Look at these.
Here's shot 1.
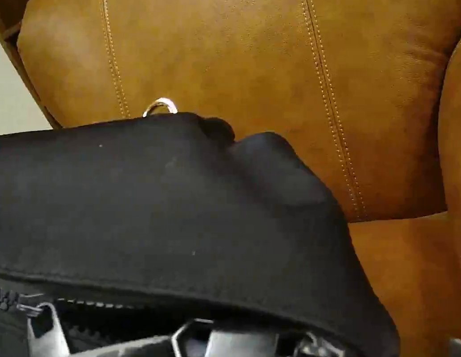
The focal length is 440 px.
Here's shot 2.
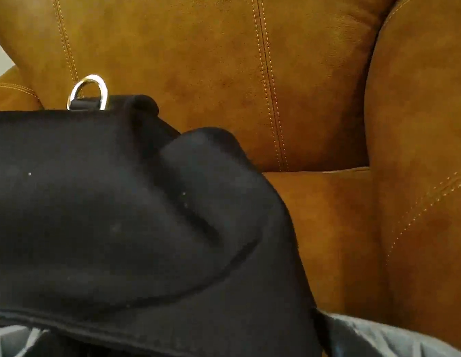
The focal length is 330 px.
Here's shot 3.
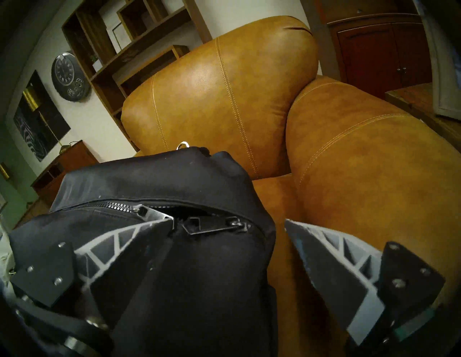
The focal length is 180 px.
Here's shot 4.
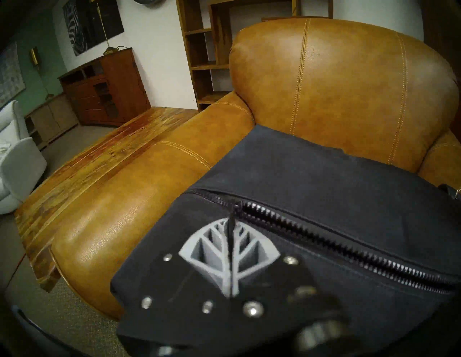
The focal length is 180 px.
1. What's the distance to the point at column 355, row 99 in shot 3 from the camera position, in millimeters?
317
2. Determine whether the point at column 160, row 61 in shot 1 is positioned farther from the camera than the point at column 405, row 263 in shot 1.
yes
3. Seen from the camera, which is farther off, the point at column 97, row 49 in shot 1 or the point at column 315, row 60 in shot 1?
point at column 97, row 49 in shot 1
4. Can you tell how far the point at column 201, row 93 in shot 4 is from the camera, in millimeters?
1654
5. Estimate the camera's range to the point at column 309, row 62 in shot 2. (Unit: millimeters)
412
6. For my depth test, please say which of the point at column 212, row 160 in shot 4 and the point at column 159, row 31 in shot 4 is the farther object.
point at column 159, row 31 in shot 4
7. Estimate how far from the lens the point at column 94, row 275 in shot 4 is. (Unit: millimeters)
231
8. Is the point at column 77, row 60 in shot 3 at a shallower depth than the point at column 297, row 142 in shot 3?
no
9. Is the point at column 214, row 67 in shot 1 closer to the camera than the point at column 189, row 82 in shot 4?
yes
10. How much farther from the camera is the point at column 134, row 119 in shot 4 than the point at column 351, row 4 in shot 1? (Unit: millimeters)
710
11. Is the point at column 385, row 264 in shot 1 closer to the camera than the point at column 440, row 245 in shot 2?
no
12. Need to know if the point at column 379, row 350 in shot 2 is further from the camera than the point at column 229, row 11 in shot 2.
no
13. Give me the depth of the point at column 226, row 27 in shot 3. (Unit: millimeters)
1250
